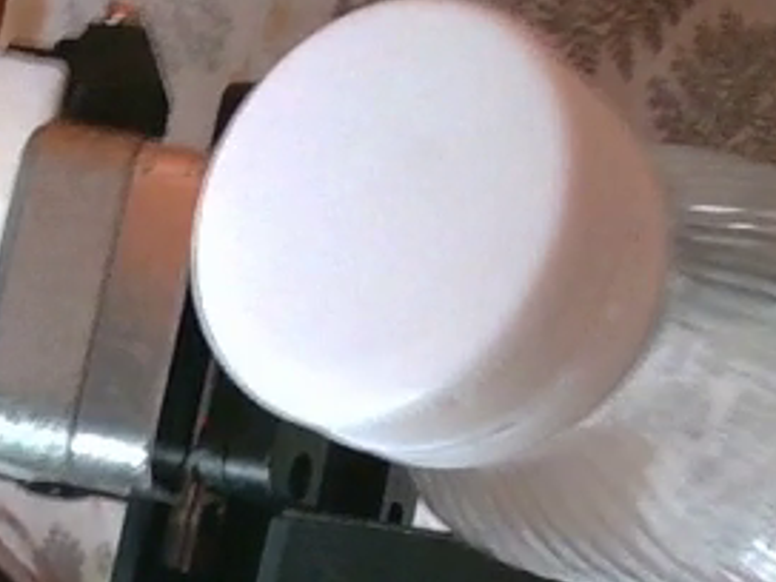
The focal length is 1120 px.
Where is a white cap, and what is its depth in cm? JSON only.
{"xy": [435, 226], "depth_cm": 9.0}
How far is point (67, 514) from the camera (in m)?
0.576
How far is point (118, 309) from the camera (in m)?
0.129
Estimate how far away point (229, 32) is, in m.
0.490
